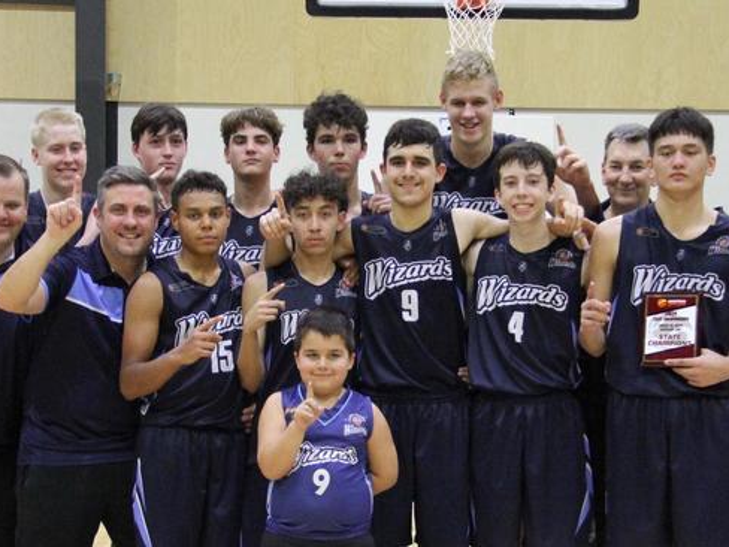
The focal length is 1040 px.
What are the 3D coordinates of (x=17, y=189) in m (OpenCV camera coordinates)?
(-1.23, -0.30, 3.72)

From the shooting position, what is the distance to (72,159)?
4.34 meters

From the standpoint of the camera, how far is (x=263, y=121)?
4.55m

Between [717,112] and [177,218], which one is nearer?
[177,218]

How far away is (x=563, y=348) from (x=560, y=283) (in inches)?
9.6

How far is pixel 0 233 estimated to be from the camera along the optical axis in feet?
12.2

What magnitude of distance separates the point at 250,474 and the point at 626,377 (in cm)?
142

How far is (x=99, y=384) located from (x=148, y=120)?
5.08 feet

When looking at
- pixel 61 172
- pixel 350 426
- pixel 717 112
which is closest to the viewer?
pixel 350 426

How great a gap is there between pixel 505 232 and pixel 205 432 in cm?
135

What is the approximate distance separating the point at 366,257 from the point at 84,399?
45.3 inches

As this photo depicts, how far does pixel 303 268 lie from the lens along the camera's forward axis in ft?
12.9

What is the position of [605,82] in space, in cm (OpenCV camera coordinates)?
(193, -153, 834)

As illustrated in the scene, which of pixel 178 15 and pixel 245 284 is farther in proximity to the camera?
pixel 178 15

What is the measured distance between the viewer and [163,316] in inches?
150

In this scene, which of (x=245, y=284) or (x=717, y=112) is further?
(x=717, y=112)

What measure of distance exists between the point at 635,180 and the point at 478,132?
2.44 ft

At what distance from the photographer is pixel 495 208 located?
14.3ft

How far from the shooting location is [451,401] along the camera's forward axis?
388 centimetres

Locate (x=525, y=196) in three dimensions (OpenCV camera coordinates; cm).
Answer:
(59, -28, 382)

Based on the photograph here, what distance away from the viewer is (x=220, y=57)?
8.51 meters

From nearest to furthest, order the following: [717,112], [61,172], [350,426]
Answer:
[350,426], [61,172], [717,112]

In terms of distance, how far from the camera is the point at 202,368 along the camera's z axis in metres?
3.80
